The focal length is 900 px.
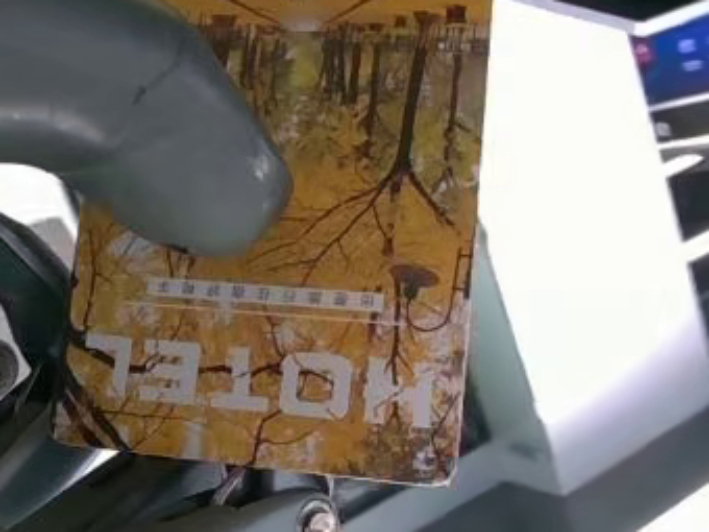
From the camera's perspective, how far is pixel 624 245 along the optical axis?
150.97 inches

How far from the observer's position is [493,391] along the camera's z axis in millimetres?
3814

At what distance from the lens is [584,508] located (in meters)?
3.695

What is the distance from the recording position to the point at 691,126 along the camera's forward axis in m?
8.321

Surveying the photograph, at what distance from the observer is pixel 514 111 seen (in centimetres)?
352.1

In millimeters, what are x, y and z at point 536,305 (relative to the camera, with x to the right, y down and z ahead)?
(697, 160, 3582)

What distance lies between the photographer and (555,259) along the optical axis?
363.4cm

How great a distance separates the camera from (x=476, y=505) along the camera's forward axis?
391.3 cm

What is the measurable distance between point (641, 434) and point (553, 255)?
92.4cm

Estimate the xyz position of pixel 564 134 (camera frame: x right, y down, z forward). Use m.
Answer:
(0.803, -0.504, 3.653)

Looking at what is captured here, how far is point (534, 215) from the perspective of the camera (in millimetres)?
3572

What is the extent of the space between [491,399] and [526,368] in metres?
0.351

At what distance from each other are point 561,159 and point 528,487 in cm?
138.4

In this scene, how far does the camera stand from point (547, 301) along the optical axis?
11.839 feet

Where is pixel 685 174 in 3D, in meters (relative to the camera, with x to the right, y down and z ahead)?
(2.896, -0.794, 8.373)
